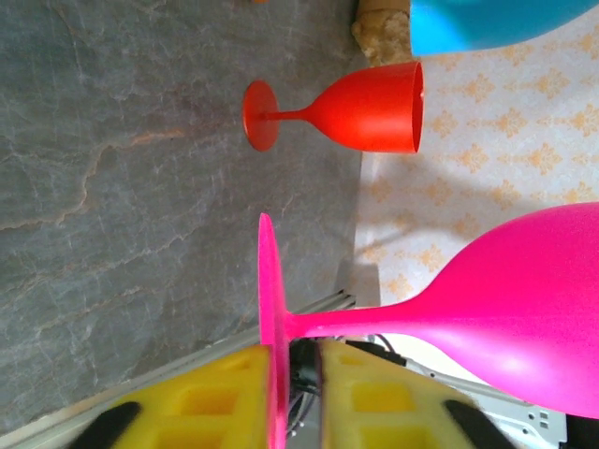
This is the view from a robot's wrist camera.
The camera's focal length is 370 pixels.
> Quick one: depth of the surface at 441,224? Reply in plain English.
Roughly 0.778 m.
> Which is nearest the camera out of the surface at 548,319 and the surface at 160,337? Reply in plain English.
Going with the surface at 548,319.
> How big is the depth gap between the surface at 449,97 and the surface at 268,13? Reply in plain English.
The surface at 449,97 is 0.371 m farther back.
